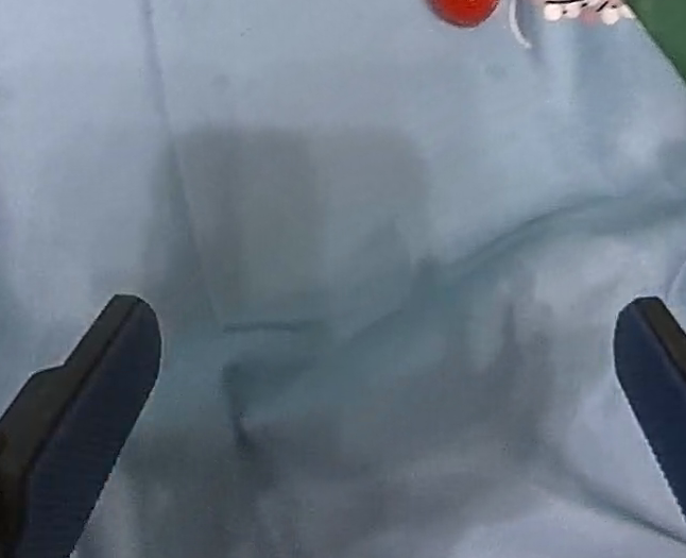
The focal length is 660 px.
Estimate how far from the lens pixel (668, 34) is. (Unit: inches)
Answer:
8.8 in.
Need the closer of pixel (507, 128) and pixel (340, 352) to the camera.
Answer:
Pixel (340, 352).
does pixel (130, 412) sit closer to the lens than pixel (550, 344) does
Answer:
Yes.
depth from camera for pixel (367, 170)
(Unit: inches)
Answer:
9.0 in.
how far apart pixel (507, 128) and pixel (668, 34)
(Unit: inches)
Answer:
3.1 in.
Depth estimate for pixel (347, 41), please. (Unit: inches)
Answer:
9.8 in.
